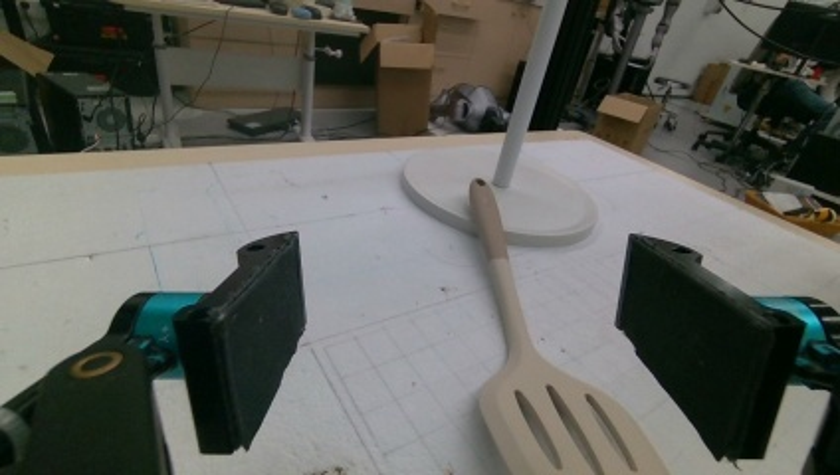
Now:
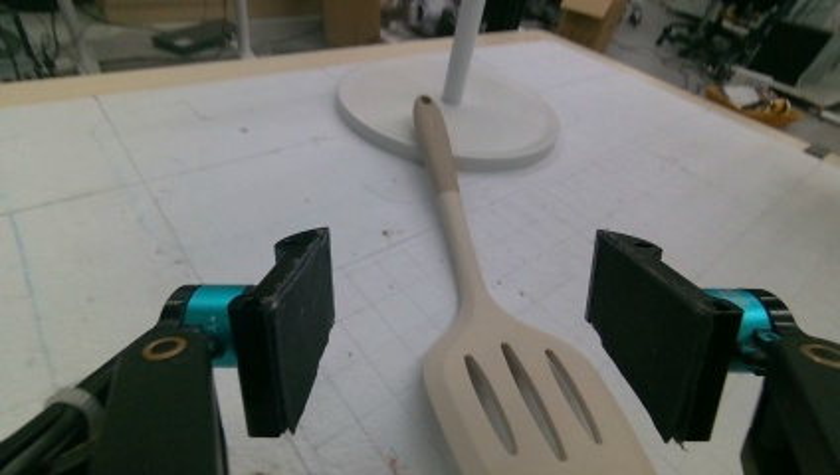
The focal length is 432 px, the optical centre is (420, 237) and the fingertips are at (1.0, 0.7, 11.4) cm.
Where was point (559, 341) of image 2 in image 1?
[597, 390]
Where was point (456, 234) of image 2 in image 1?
[505, 295]
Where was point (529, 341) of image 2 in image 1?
[570, 386]
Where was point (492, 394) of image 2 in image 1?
[538, 423]
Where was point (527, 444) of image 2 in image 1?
[571, 464]
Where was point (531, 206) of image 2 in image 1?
[572, 279]
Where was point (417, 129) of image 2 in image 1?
[471, 206]
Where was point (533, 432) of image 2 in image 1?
[577, 456]
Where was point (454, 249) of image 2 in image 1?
[503, 307]
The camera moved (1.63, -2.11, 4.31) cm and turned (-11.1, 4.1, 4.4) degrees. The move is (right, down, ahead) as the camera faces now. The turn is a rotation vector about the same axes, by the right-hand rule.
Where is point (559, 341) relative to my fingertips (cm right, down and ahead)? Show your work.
In image 1: (597, 390)
Lens distortion: small
Without the rotation = (597, 390) rotated by (11.1, -4.1, -4.4) degrees = (562, 286)
Parallax in y = 286 - 341 = -55 px
Pixels from centre = 286 - 237 = 49 px
Depth = (focal length * move down - pixels from centre * move ahead) / parallax = (432 * (-2.11) - 49 * 4.31) / (-55) = (-911.52 - 211.19) / (-55) = -1122.71 / (-55) = 20.4 cm
Right of the camera = (x - centre x) * depth / focal length = (559 - 420) * 20.4 / 432 = 6.6 cm
Down from the camera = (y - centre y) * depth / focal length = (341 - 237) * 20.4 / 432 = 4.9 cm
Offset = (right, down, depth) - fingertips = (6.6, 4.9, 20.4) - (1.0, 0.7, 11.4) = (5.6, 4.2, 9.0) cm
Would the fingertips close on that exact spot? no
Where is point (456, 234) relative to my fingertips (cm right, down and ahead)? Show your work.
In image 1: (505, 295)
Lens distortion: small
Without the rotation = (505, 295) rotated by (11.1, -4.1, -4.4) degrees = (474, 205)
Parallax in y = 205 - 234 = -29 px
Pixels from centre = 205 - 237 = -32 px
Depth = (focal length * move down - pixels from centre * move ahead) / parallax = (432 * (-2.11) - (-32) * 4.31) / (-29) = (-911.52 - (-137.92)) / (-29) = -773.6 / (-29) = 26.7 cm
Right of the camera = (x - centre x) * depth / focal length = (456 - 420) * 26.7 / 432 = 2.2 cm
Down from the camera = (y - centre y) * depth / focal length = (234 - 237) * 26.7 / 432 = -0.2 cm
Offset = (right, down, depth) - fingertips = (2.2, -0.2, 26.7) - (1.0, 0.7, 11.4) = (1.2, -0.9, 15.3) cm
Would the fingertips close on that exact spot? no
